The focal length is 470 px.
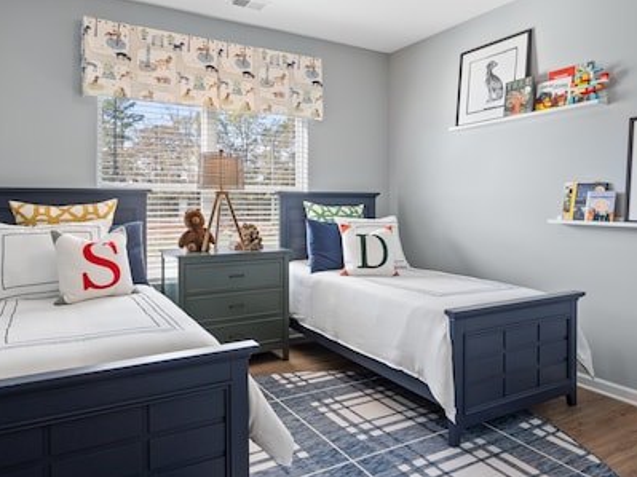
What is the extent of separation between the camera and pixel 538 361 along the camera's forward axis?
2560 mm

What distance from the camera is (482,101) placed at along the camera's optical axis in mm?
3539

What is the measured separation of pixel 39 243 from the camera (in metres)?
2.42

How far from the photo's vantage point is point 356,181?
4345mm

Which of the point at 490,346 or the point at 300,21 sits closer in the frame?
the point at 490,346

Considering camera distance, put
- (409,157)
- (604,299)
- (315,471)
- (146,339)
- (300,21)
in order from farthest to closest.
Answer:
1. (409,157)
2. (300,21)
3. (604,299)
4. (315,471)
5. (146,339)

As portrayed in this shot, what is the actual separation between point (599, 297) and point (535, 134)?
113 centimetres

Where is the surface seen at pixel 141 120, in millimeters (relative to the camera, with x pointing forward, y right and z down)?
(3324, -1283, -857)

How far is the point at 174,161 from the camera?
3.48 meters

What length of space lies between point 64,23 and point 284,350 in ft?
8.84

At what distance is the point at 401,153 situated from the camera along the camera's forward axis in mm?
4367

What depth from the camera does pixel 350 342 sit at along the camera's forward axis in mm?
2991

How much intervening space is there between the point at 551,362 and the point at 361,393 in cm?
106

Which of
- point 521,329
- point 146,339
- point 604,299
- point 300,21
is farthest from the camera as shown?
point 300,21

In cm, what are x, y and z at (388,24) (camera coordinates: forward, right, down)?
(371, 56, -172)

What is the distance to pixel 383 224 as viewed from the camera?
11.8 ft

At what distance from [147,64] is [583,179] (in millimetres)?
3003

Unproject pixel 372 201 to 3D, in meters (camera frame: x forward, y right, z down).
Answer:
(4.33, 0.49, -0.34)

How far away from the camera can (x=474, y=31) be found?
3601 millimetres

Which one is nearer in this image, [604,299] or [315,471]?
[315,471]

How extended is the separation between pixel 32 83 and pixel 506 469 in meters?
3.41

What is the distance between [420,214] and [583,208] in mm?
1451

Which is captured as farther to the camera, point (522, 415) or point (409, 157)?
point (409, 157)
